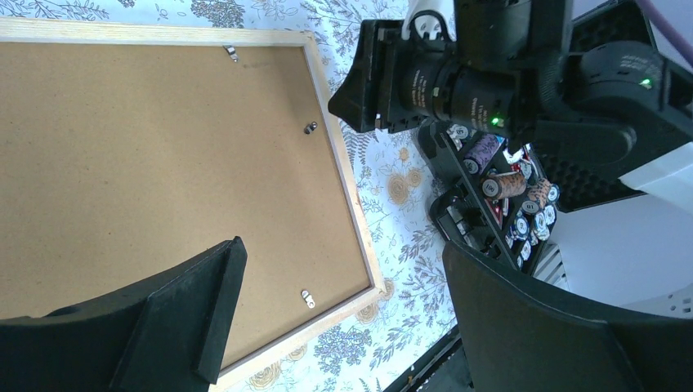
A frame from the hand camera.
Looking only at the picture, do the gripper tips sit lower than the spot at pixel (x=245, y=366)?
No.
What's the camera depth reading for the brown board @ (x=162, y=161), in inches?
The brown board @ (x=162, y=161) appears at a camera distance of 12.6 inches.
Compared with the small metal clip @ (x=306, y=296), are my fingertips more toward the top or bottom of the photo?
The fingertips are nearer the top of the photo than the small metal clip @ (x=306, y=296).
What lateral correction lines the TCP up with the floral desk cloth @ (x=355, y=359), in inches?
Centering the tool tip on the floral desk cloth @ (x=355, y=359) calls for a sideways translation of 0.4 inches right.
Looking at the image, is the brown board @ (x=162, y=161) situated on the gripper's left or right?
The side of the gripper that the brown board @ (x=162, y=161) is on is the left.
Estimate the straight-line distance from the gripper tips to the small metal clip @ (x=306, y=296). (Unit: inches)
The straight-line distance between the gripper tips and the small metal clip @ (x=306, y=296) is 10.5 inches.
